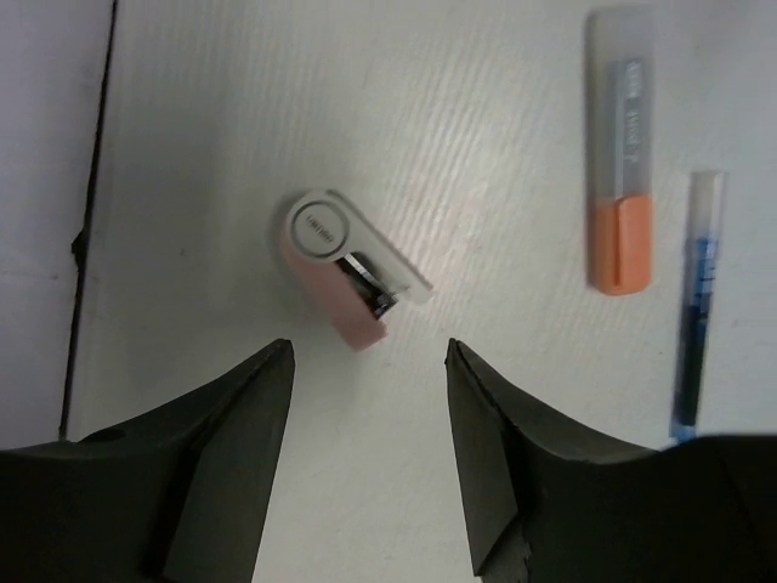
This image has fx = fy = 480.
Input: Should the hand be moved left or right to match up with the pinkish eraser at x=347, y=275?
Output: Left.
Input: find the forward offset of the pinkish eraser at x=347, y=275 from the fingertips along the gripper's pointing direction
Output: 45 mm.
